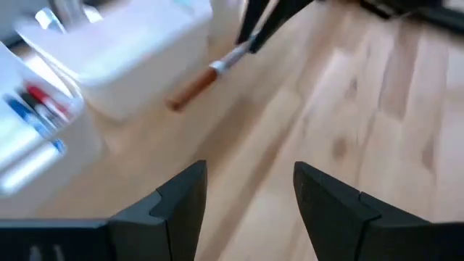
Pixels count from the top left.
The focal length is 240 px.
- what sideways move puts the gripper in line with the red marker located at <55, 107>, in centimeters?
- 23.2 centimeters left
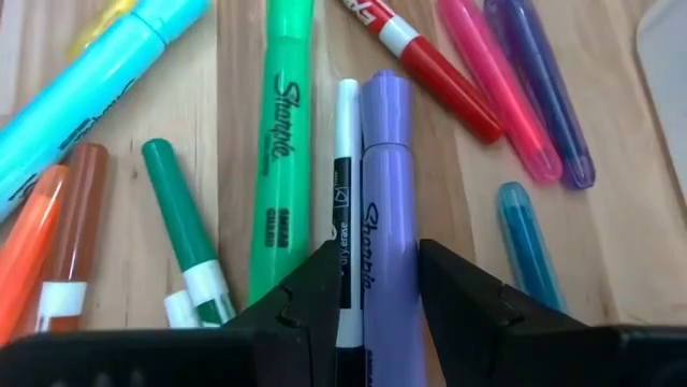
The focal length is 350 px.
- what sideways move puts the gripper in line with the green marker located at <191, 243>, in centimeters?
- 5.6 centimeters left
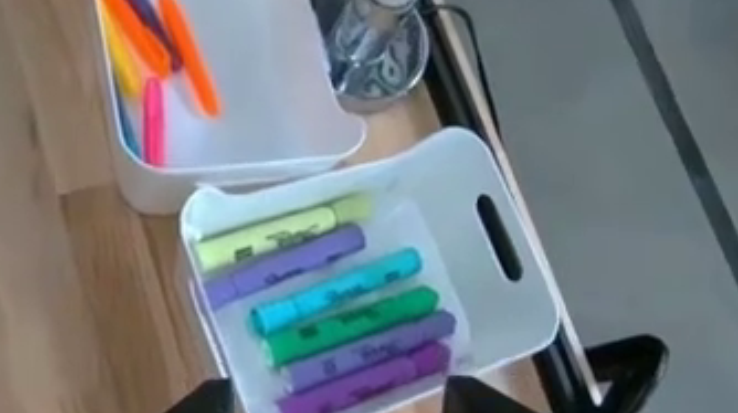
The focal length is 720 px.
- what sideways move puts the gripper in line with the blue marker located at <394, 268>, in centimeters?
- 6.2 centimeters right
